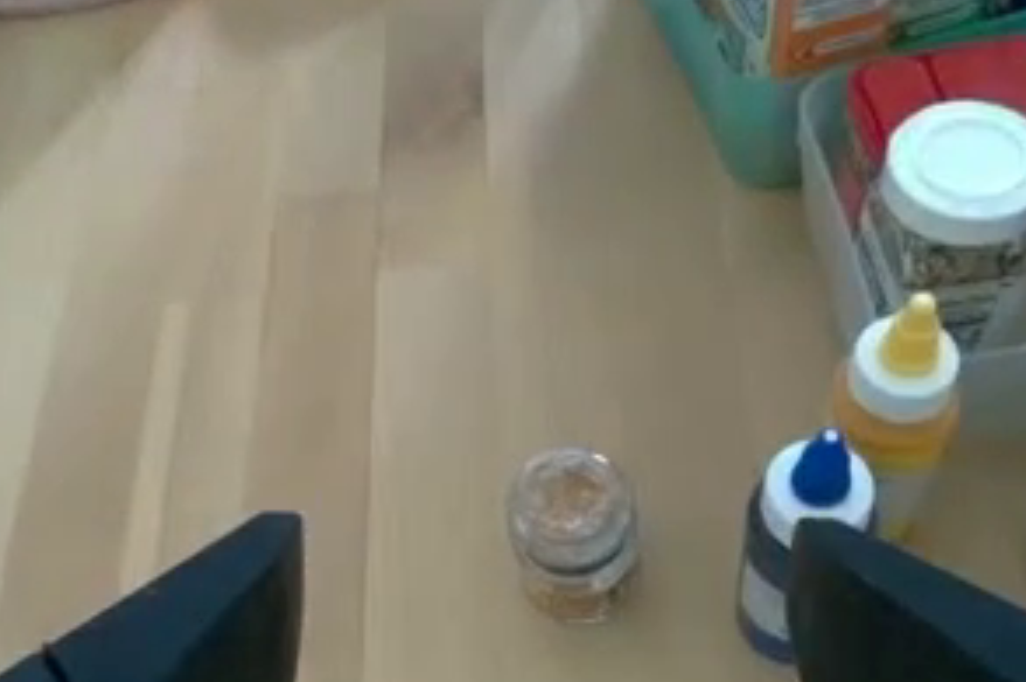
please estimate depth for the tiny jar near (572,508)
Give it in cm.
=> About 34.1 cm.
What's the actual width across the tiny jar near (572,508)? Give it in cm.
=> About 3.8 cm.
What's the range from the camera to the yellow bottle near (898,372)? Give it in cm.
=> About 30.2 cm.
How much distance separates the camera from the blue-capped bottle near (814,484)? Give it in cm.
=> About 28.3 cm.
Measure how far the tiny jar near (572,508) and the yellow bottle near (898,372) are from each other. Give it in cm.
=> About 10.0 cm.
